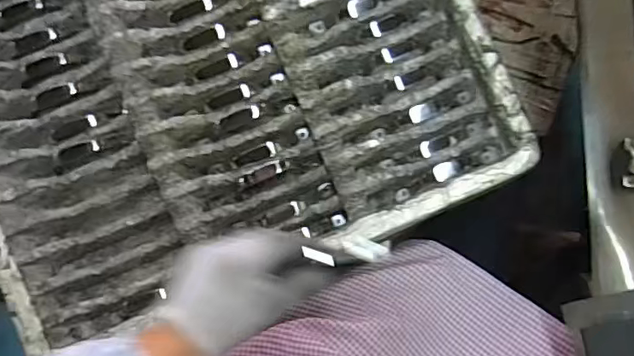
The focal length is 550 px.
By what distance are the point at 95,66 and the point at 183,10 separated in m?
0.113

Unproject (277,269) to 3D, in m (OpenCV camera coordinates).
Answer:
(-0.028, 0.070, 0.411)

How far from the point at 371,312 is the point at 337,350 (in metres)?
0.056

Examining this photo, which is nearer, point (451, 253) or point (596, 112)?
point (596, 112)

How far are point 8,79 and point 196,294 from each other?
402mm

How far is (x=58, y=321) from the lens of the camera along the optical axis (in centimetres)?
57.2

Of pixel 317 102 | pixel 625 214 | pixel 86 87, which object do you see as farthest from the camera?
pixel 86 87

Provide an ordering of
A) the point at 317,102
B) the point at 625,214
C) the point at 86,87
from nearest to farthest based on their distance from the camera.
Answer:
the point at 625,214, the point at 317,102, the point at 86,87

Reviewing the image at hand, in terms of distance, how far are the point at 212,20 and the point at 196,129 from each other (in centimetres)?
12.2

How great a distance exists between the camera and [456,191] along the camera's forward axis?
1.734ft

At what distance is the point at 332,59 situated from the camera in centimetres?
58.0

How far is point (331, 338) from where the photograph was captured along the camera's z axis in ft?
1.720

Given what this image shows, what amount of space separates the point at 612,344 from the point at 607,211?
0.115 meters

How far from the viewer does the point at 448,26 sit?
0.600 m

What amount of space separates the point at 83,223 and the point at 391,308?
0.361 meters

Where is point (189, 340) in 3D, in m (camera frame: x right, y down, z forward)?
(-0.088, 0.116, 0.387)

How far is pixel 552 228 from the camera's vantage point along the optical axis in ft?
3.110

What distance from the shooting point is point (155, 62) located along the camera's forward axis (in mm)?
612

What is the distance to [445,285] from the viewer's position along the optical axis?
22.54 inches

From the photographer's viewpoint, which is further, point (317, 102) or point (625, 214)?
point (317, 102)

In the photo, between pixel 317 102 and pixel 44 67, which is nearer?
pixel 317 102

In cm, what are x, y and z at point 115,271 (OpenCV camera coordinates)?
(-21.0, 10.3, 60.5)

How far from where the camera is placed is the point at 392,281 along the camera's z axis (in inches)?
22.64
